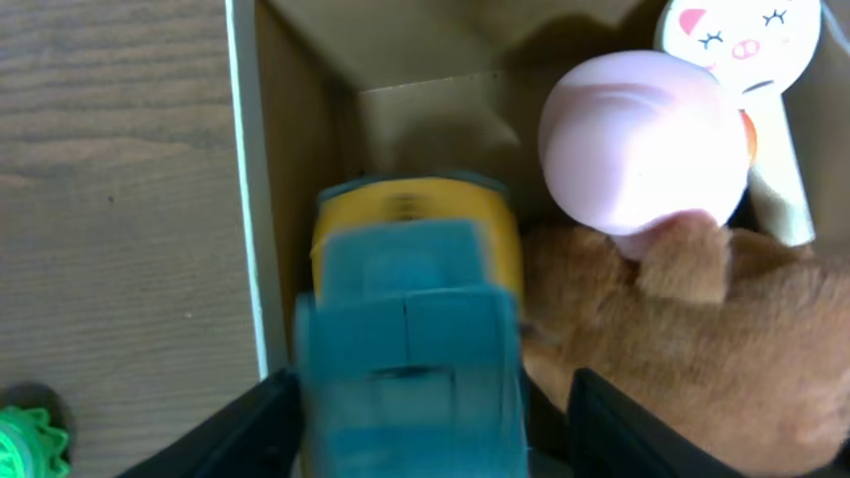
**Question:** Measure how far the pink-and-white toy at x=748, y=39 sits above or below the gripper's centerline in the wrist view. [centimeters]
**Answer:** 7.0 up

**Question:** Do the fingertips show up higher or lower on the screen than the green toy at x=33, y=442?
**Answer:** higher

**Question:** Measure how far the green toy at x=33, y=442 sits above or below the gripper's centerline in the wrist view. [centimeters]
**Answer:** 10.0 down

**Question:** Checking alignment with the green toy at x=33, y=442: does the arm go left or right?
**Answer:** left

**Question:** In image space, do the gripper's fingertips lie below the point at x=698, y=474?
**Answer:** no

